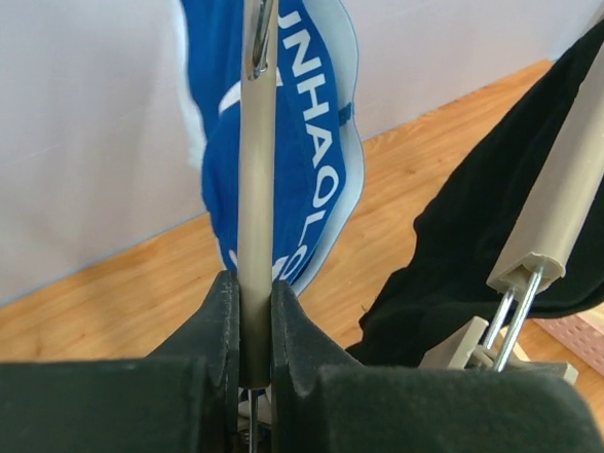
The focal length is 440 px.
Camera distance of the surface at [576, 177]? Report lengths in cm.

about 14 cm

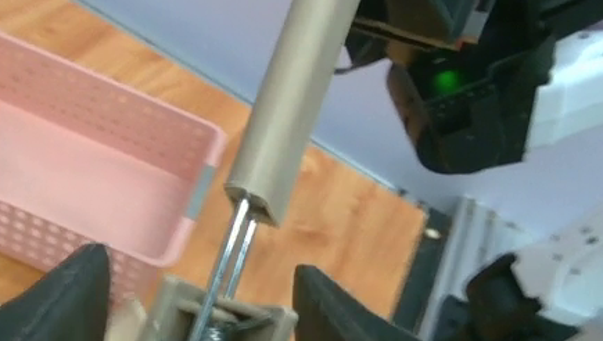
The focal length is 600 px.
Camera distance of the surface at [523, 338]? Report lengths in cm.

about 54 cm

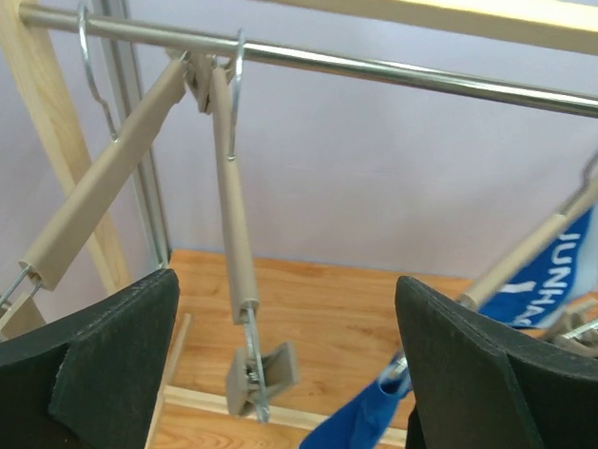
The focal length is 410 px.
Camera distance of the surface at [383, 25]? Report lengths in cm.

about 48 cm

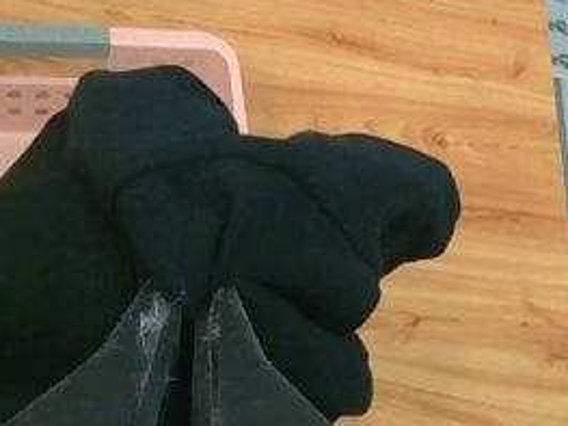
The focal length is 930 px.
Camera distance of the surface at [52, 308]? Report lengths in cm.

about 15 cm

